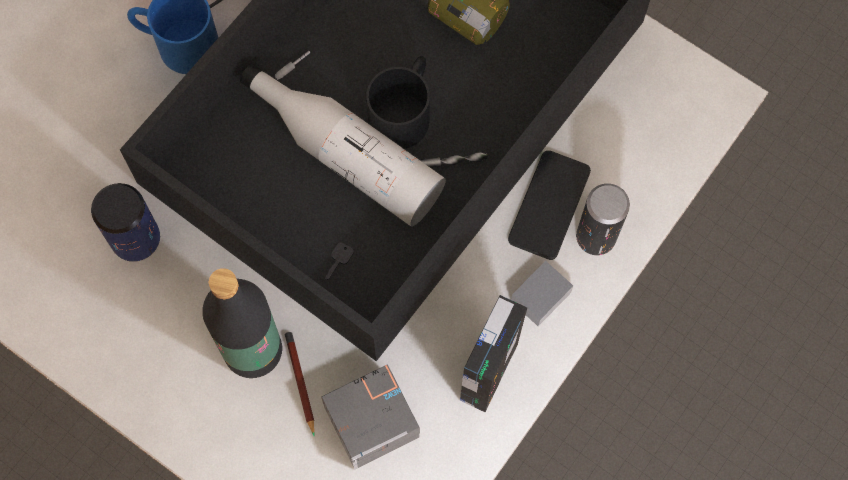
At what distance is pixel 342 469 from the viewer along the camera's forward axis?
182.1 cm

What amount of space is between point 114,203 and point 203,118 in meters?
0.22

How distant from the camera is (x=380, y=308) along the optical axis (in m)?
1.88

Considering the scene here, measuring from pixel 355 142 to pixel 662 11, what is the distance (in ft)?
3.48

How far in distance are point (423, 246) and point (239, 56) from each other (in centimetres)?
35.0

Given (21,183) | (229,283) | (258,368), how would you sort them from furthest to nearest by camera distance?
(21,183) > (258,368) > (229,283)

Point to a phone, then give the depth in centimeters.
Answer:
(549, 205), 192.2 centimeters

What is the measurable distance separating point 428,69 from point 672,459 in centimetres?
87.8

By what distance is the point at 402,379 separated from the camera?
1857mm

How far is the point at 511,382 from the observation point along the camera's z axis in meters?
1.86

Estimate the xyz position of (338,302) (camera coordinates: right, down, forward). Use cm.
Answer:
(-10.3, 7.5, 176.4)

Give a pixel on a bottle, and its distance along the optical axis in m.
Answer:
(352, 148), 1.872 m

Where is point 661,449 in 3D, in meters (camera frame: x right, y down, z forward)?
(0.402, 0.355, 2.481)

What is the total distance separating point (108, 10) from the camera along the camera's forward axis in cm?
201.8

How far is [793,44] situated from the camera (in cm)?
271.9

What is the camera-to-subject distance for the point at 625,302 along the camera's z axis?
2562 millimetres

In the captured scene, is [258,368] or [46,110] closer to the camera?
[258,368]

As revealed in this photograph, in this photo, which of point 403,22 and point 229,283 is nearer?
point 229,283

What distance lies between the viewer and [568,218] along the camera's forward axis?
191.7 cm
